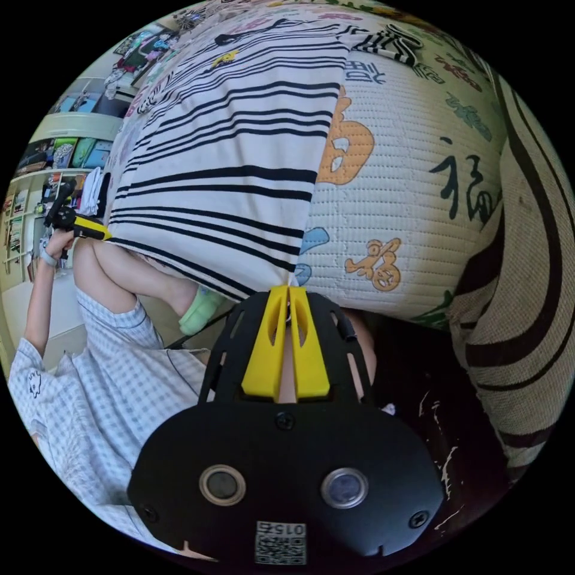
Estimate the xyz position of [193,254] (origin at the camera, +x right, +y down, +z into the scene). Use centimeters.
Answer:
(-13.1, -5.2, 20.5)

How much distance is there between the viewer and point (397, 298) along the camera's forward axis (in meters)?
0.15

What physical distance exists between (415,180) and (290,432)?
20.2 cm

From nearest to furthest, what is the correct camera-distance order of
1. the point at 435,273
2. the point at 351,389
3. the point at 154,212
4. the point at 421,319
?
the point at 351,389
the point at 435,273
the point at 421,319
the point at 154,212

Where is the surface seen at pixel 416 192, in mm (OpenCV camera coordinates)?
(119, -92, 113)

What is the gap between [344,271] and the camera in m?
0.16

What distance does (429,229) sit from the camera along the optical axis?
0.12 meters

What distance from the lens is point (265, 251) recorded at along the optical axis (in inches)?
6.77

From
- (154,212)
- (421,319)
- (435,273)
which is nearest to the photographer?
(435,273)

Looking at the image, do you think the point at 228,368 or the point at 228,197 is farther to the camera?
the point at 228,197

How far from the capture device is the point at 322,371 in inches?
2.57

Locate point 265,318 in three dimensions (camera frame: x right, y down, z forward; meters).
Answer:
(-0.013, 0.015, 0.090)

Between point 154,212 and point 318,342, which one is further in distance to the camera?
point 154,212

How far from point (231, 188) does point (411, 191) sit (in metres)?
0.19

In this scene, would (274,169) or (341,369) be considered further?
(274,169)

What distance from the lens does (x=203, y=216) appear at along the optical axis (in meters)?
0.19

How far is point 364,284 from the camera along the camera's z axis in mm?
158

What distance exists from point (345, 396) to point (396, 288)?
13.3cm

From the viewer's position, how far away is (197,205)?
0.620 feet

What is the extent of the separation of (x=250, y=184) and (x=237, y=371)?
0.17 m

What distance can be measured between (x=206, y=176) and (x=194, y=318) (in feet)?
0.97

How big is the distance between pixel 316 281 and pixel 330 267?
2.2 cm

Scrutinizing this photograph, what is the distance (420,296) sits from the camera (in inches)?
5.63
